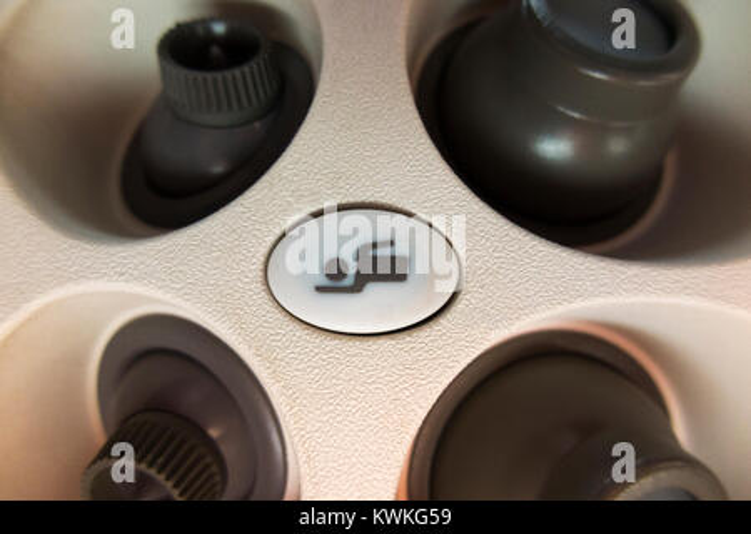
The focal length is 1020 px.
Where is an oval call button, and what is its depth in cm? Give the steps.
Position in the image: (364, 271)
Edge pixels: (267, 272), (459, 269)
Apparent size = √((459 - 267)² + (272 - 269)²) = 192 px
Real size ≈ 3.3 cm
Distance from the camera = focal length × real size / apparent size = 1020 × 3.3 / 192 = 17.5 cm
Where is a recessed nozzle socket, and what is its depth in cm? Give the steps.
Position in the image: (182, 419)
Edge pixels: (104, 354), (282, 498)
Apparent size = √((282 - 104)² + (498 - 354)²) = 229 px
Real size ≈ 3.9 cm
Distance from the camera = focal length × real size / apparent size = 1020 × 3.9 / 229 = 17.4 cm
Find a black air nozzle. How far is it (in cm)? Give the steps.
Position in the image: (157, 463)
Edge pixels: (87, 468), (221, 458)
Apparent size = √((221 - 87)² + (468 - 458)²) = 134 px
Real size ≈ 2.2 cm
Distance from the camera = focal length × real size / apparent size = 1020 × 2.2 / 134 = 16.7 cm
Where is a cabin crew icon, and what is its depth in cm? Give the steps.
Position in the image: (366, 269)
Edge pixels: (316, 286), (408, 257)
Apparent size = √((408 - 316)² + (286 - 257)²) = 96 px
Real size ≈ 1.6 cm
Distance from the camera = focal length × real size / apparent size = 1020 × 1.6 / 96 = 17.0 cm
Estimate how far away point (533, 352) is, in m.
0.184
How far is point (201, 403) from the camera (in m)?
0.176
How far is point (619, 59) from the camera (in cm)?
17.0
